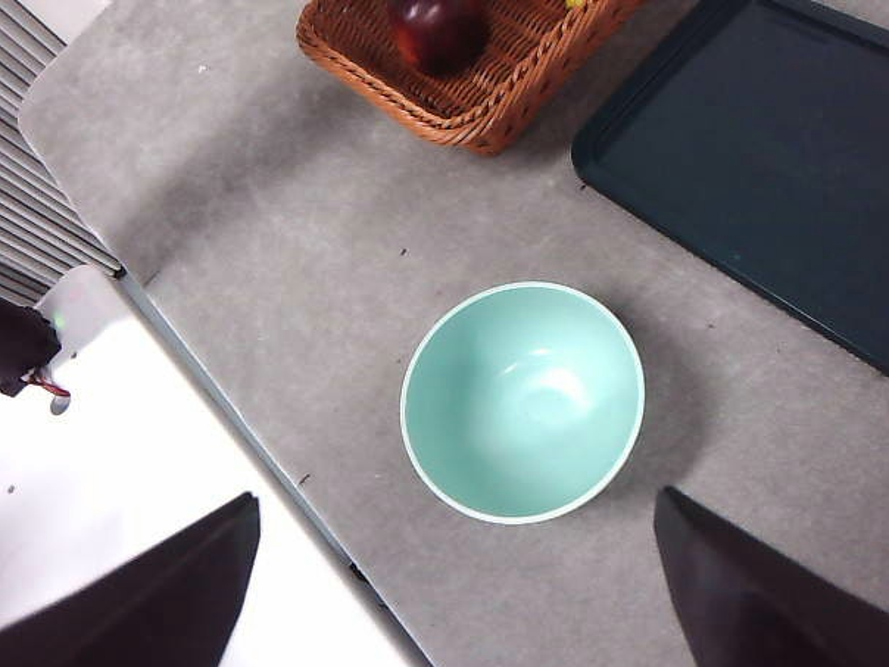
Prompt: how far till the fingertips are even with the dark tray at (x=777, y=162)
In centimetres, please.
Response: About 27.5 centimetres along the axis.

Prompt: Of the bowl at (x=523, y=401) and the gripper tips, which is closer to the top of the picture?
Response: The bowl at (x=523, y=401) is nearer the top of the picture than the gripper tips.

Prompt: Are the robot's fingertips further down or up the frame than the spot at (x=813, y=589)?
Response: In the frame, the robot's fingertips appear further up.

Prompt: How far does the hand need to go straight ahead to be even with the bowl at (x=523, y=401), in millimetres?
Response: Something like 232 millimetres.

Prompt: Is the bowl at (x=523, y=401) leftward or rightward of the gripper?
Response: I'd say right.

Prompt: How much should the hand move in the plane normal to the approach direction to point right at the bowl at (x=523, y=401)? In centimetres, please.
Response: Move 3.6 centimetres right and 8.8 centimetres down.

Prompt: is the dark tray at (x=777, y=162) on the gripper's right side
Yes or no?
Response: Yes.

